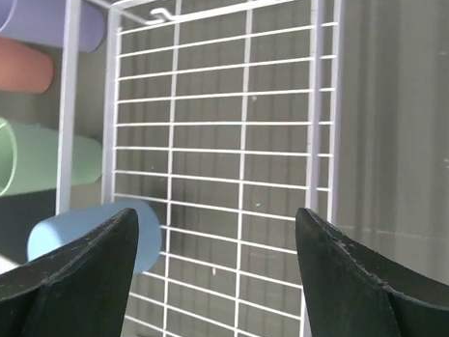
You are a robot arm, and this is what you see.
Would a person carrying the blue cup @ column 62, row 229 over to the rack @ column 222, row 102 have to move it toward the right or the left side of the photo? Right.
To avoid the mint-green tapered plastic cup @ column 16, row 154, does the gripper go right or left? Right.
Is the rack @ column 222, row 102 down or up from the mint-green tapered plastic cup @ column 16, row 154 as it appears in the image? Up.
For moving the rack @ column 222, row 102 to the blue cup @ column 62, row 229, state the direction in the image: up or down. Down.
